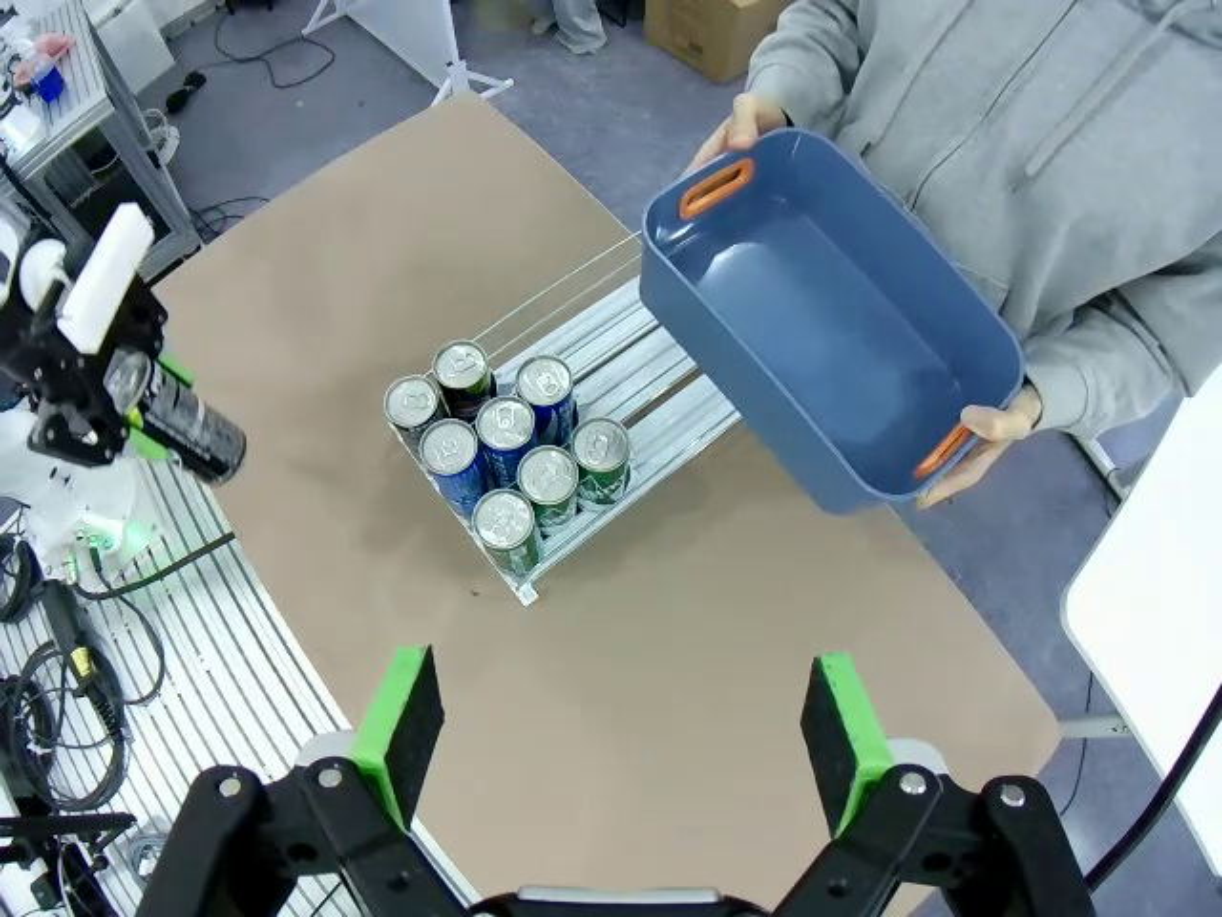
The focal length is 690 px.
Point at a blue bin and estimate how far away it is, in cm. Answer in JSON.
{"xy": [804, 291], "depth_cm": 62.0}
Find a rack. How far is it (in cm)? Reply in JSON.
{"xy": [634, 377], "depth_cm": 75.7}
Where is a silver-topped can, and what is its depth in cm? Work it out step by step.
Location: (548, 469)
Opposite edges: (528, 498), (578, 473)
Size in pixels = √((578 - 528)² + (498 - 473)²) = 56 px
True size ≈ 4.6 cm
Depth = focal length × true size / size in pixels = 690 × 4.6 / 56 = 56.7 cm
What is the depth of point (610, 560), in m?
0.70
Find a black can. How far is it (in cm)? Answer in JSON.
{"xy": [149, 396], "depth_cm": 37.6}
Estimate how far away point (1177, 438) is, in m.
0.78
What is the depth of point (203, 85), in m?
2.08
